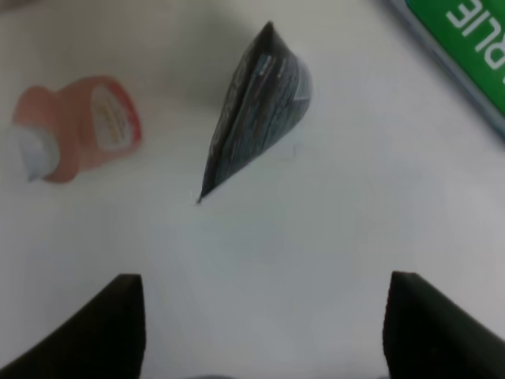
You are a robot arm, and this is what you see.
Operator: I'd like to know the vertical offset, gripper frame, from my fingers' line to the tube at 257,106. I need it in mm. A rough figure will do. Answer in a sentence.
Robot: Seen from the wrist camera, the tube at 257,106 sits off the gripper axis vertically, at 28 mm up.
